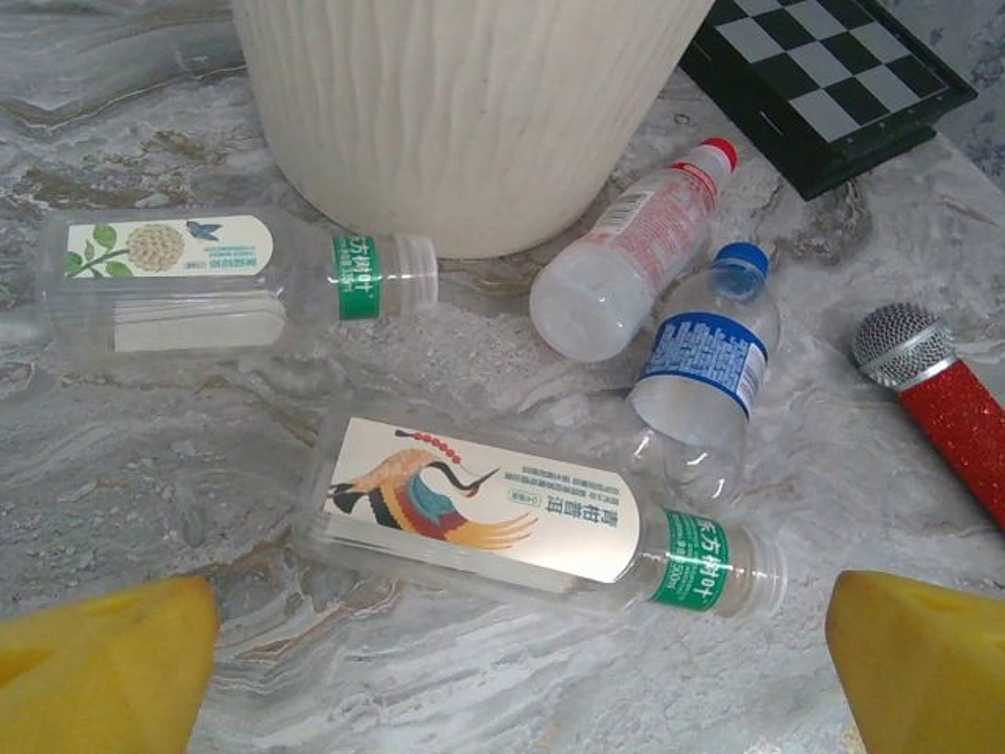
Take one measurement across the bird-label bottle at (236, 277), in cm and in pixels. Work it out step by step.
Physical size ≈ 6.4 cm
Edges: (235, 209), (238, 347)
Apparent size = √((238 - 235)² + (347 - 209)²) = 138 px
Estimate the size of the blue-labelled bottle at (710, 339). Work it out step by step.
Physical size ≈ 13.9 cm
Edges: (672, 482), (736, 244)
Apparent size = √((736 - 672)² + (482 - 244)²) = 246 px
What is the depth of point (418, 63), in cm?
22.4
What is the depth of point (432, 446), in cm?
23.3
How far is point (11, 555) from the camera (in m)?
0.243
